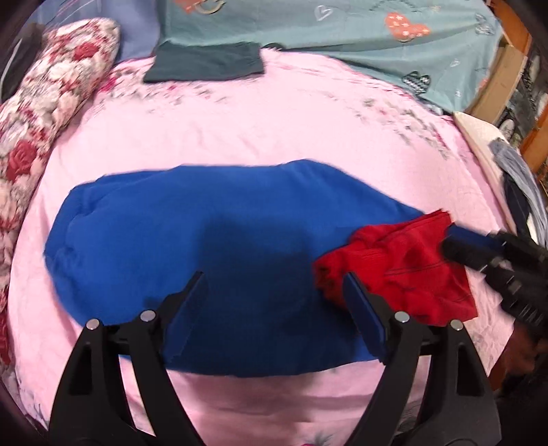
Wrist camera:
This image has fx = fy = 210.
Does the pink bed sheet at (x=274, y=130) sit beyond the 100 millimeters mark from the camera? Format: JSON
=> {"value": true}
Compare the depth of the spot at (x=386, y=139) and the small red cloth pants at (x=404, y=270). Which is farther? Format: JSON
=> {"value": "spot at (x=386, y=139)"}
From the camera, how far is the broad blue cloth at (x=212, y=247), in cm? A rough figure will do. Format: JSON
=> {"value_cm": 15}
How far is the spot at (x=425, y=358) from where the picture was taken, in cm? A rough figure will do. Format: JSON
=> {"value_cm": 14}
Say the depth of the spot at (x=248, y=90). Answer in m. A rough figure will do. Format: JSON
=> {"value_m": 0.33}
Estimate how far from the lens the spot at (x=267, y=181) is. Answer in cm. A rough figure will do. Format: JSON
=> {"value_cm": 20}
